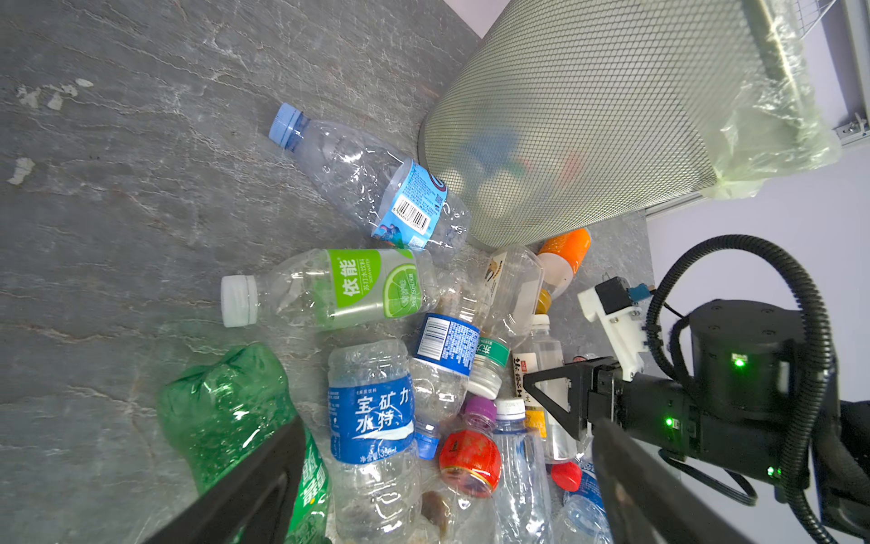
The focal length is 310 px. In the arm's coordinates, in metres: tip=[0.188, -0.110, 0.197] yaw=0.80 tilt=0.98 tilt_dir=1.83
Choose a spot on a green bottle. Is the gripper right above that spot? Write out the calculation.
Green bottle: at (224, 406)
Where the gripper would land: (287, 406)
Offset right in the picture ~ -0.046 m
Offset up in the picture ~ 0.004 m
Picture right, in the arm's axes = (cos(yaw), sin(yaw)) = (cos(0.80), sin(0.80)) = (0.697, 0.717)
Picture up, in the arm's axes = (-sin(yaw), cos(yaw)) = (-0.717, 0.697)
Move = offset right * picture right + offset up * picture up = -0.046 * (0.697, 0.717) + 0.004 * (-0.717, 0.697) = (-0.035, -0.030) m
Goal = tip + move = (0.188, -0.110) + (-0.035, -0.030) = (0.153, -0.140) m
Distance to move = sqrt((-0.035)**2 + (-0.030)**2) = 0.046 m
Lined up (within 0.02 m)? 0.046 >= 0.02, so no
